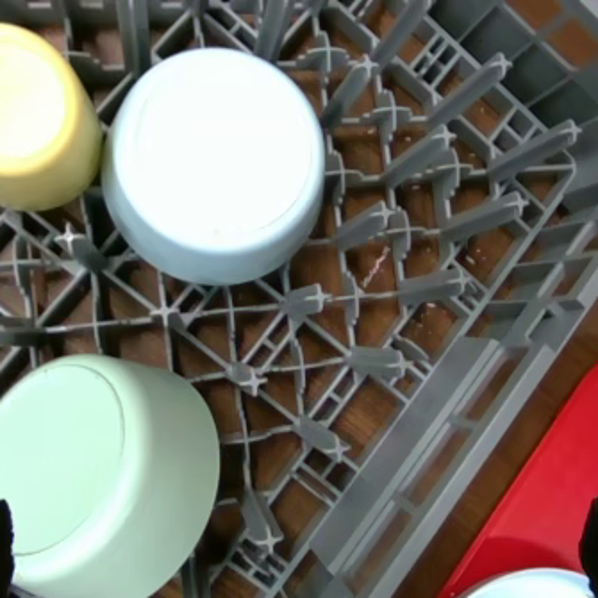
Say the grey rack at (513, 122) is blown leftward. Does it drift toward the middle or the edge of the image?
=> The middle.
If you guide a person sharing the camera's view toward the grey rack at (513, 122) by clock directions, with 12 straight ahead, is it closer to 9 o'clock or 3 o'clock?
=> 3 o'clock.
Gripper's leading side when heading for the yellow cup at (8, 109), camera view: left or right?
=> Left.
